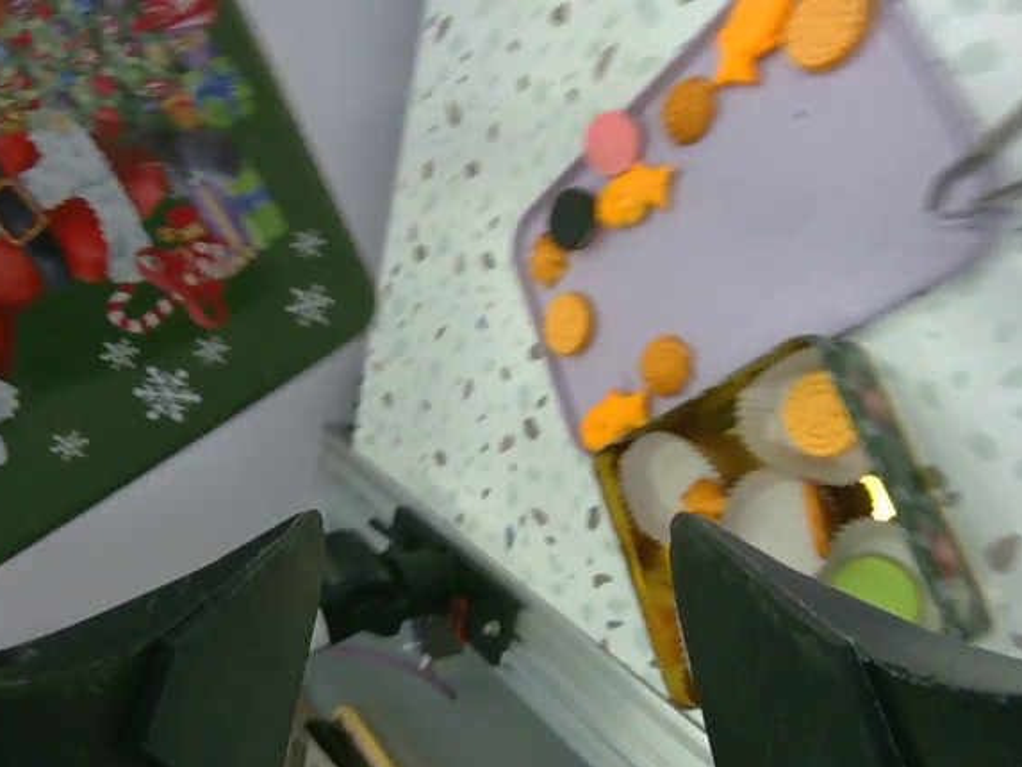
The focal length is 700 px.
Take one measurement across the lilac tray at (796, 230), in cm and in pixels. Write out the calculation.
Real size ≈ 31.8 cm
Opposite edges: (524, 289), (952, 96)
Apparent size = √((952 - 524)² + (289 - 96)²) = 470 px
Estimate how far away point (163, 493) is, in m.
0.773
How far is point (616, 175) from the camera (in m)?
0.503
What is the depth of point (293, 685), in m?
0.124
